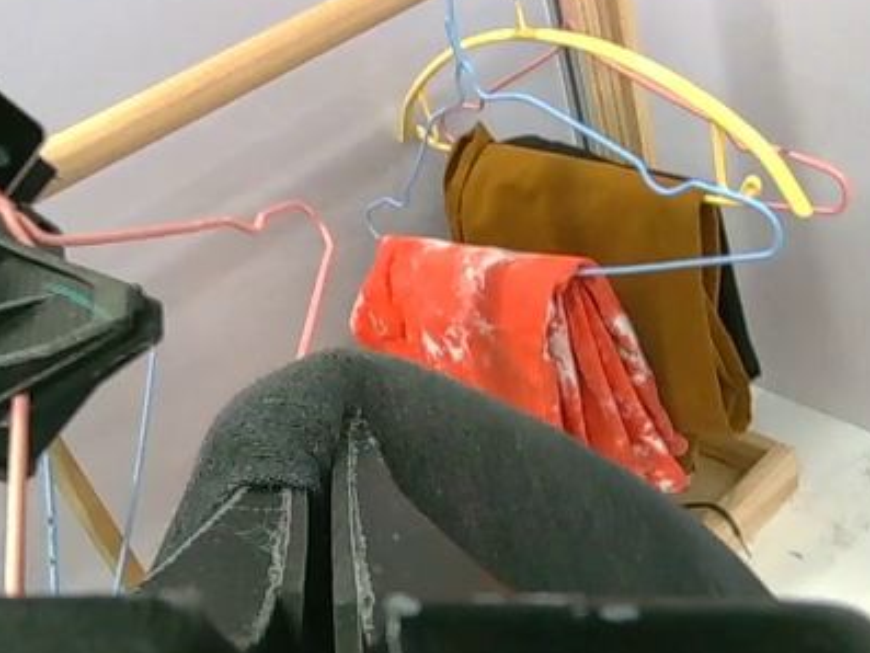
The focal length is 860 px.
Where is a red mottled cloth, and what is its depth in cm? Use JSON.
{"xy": [537, 334], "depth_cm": 58.8}
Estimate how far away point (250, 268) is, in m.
0.807
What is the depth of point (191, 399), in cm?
81.6
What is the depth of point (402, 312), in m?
0.725
